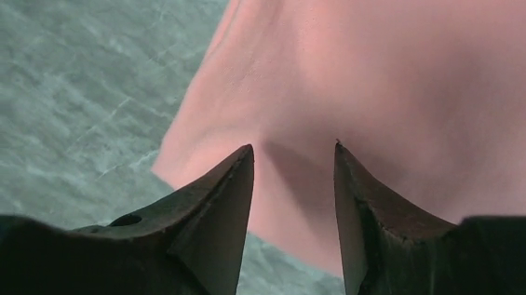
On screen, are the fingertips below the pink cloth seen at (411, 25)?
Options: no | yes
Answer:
yes
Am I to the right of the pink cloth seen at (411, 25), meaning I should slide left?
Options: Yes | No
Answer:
No
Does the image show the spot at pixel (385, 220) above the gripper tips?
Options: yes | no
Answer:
no
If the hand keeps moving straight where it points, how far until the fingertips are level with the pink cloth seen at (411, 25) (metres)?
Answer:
0.025 metres
